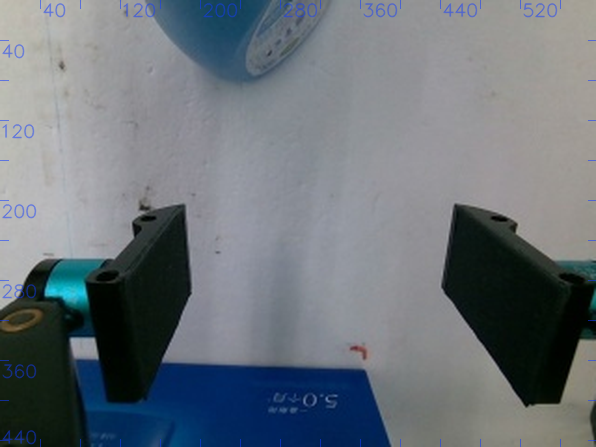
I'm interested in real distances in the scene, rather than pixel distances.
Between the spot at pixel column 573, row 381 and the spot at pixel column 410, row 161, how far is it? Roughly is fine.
approx 6 inches
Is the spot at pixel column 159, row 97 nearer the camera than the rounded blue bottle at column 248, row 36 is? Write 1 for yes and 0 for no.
0
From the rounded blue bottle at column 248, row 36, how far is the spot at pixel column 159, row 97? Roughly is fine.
4 inches or so.
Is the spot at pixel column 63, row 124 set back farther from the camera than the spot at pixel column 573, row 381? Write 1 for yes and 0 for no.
0
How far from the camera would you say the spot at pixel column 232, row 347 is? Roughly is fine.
Looks like 9 inches.
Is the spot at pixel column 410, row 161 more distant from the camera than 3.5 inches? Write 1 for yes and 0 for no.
1
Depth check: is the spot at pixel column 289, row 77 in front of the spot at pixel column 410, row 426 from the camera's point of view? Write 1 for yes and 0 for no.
1
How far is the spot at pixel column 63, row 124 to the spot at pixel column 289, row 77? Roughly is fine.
Roughly 4 inches in a straight line.
